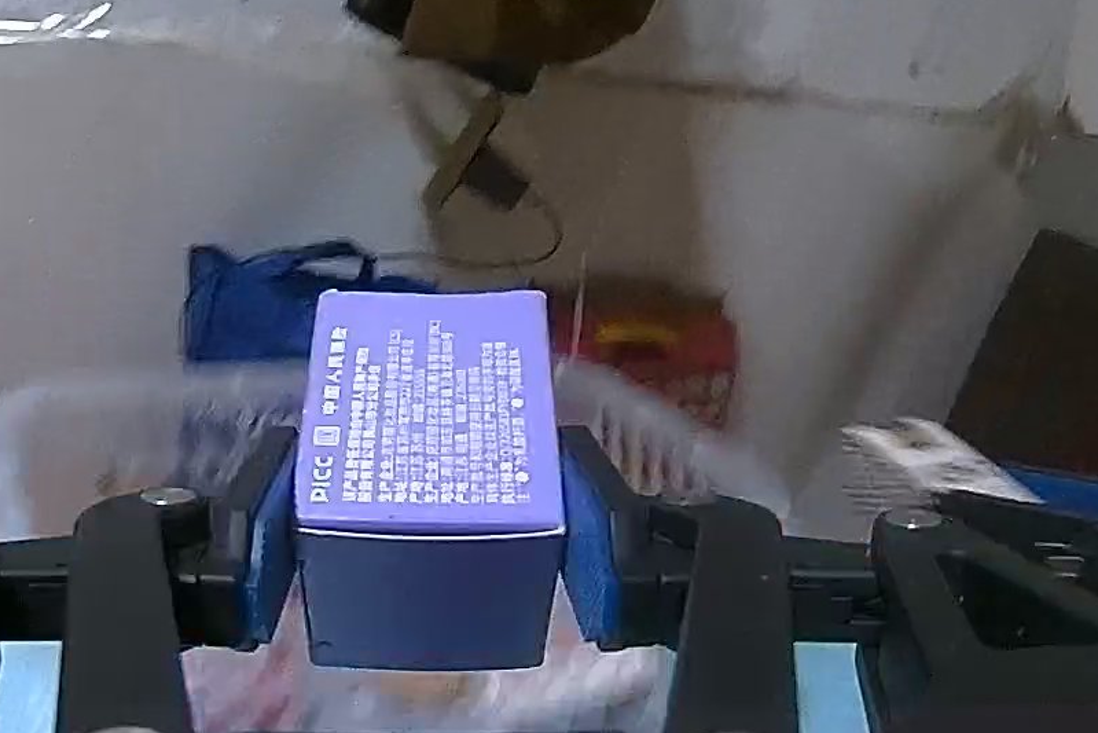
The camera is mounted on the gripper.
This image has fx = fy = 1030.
physical length of the purple box seen at 428,461: 0.054 m
the purple box seen at 428,461 width: 0.033 m
depth at the purple box seen at 428,461: 0.127 m
